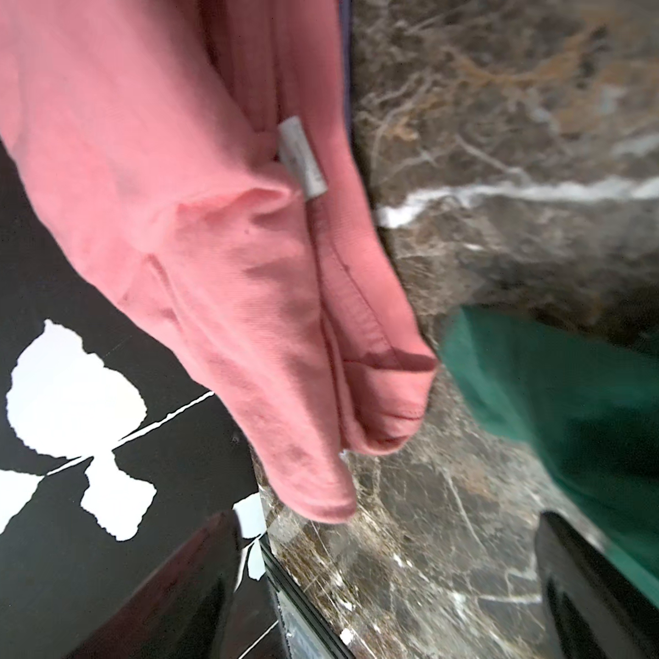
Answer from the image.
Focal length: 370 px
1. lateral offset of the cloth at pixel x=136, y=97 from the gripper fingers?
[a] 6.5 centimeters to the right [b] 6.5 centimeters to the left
[b]
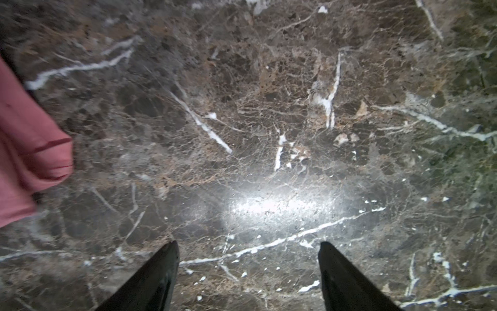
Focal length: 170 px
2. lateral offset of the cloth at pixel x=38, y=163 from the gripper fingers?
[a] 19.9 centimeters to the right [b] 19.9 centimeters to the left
[b]
